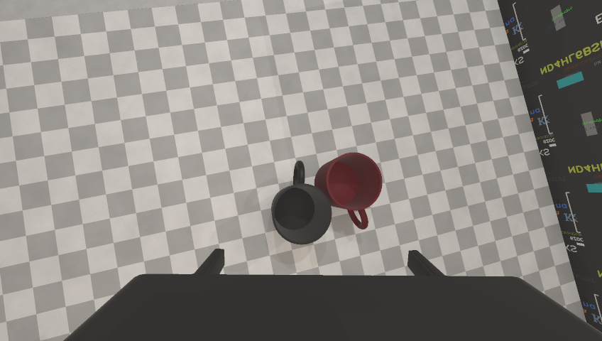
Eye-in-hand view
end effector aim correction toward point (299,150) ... Left by 10 millimetres, up by 36 millimetres
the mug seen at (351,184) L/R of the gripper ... Right
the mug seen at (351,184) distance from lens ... 432 millimetres
